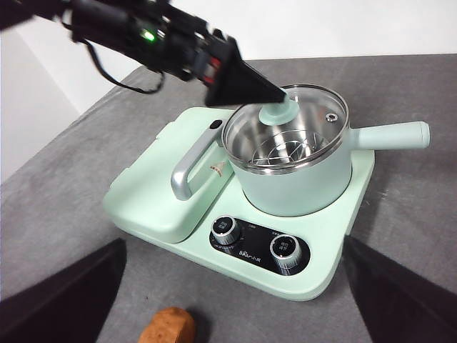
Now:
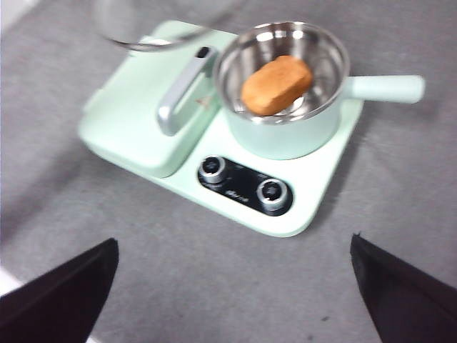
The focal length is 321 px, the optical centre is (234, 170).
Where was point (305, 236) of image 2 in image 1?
[328, 302]
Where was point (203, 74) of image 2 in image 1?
[216, 143]
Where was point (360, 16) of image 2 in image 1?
[366, 89]
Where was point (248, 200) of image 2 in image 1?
[260, 260]
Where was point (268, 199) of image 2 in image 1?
[281, 256]
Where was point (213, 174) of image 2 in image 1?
[224, 233]
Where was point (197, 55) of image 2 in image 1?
[211, 127]
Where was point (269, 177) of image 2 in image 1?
[282, 233]
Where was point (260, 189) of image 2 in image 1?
[272, 245]
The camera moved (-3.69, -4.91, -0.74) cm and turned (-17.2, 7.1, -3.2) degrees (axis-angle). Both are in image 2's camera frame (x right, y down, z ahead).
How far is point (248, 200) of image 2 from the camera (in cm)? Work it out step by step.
Same point in image 1: (260, 260)
Lens distortion: small
With the camera's turn undone = (260, 260) rotated by (17.2, -7.1, 3.2) degrees = (217, 161)
Parallax in y = 161 - 200 = -39 px
Pixels from centre = 161 - 170 = -9 px
Depth = (focal length × move down - pixels from centre × move ahead) / parallax = (321 × (-4.91) - (-9) × (-0.74)) / (-39) = (-1576.11 - 6.66) / (-39) = -1582.77 / (-39) = 40.6 cm
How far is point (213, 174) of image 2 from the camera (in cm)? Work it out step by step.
Same point in image 1: (224, 233)
Lens distortion: small
With the camera's turn undone = (224, 233) rotated by (17.2, -7.1, 3.2) degrees = (183, 134)
Parallax in y = 134 - 174 = -40 px
Pixels from centre = 134 - 170 = -36 px
Depth = (focal length × move down - pixels from centre × move ahead) / parallax = (321 × (-4.91) - (-36) × (-0.74)) / (-40) = (-1576.11 - 26.64) / (-40) = -1602.75 / (-40) = 40.1 cm
